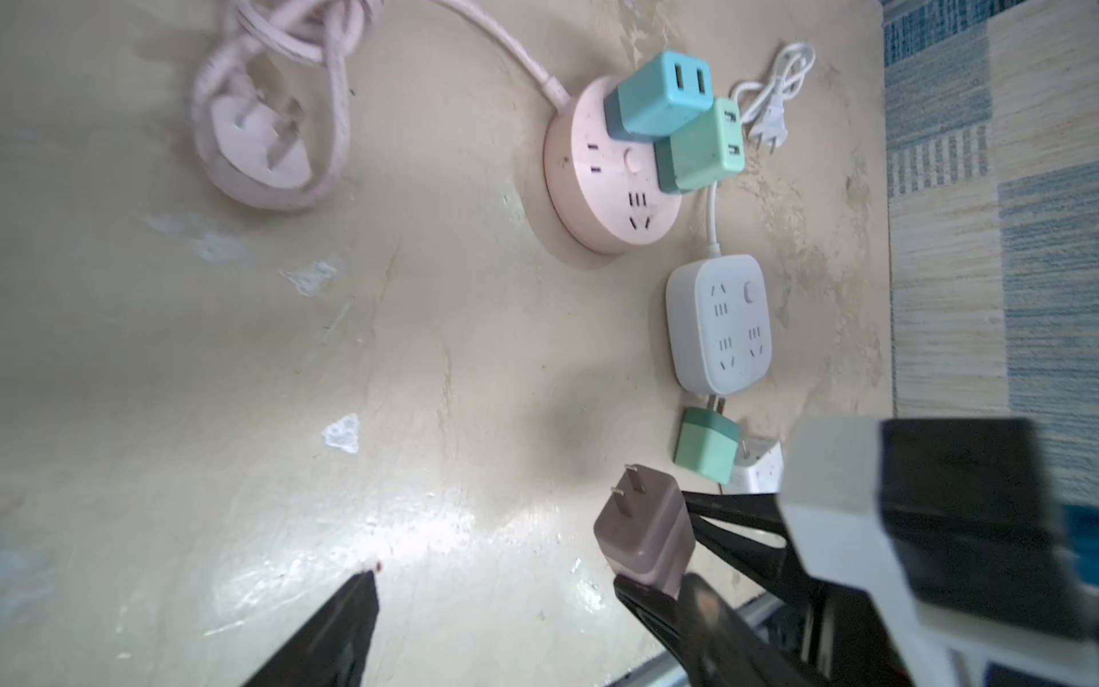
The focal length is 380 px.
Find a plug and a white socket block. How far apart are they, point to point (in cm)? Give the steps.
Plug: pixel (643, 523), depth ~ 16.5 cm
White socket block: pixel (719, 316), depth ~ 29.0 cm
Difference in the image plane ~ 13.0 cm
Depth difference = 29.0 - 16.5 = 12.5 cm
Straight-line distance = sqrt(difference in the image plane**2 + depth difference**2) = sqrt(13.0**2 + 12.5**2) = 18.0 cm
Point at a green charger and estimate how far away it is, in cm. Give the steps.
Location: (707, 445)
Edge pixels: (680, 430), (738, 446)
Size in the image = sqrt((738 - 680)**2 + (446 - 430)**2) = 60 px
Physical size ~ 4.6 cm
Depth = focal length * physical size / size in the image = 380 * 4.6 / 60 = 29.1 cm
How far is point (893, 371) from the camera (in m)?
0.596
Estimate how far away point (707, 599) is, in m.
0.078
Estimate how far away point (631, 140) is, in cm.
24.3
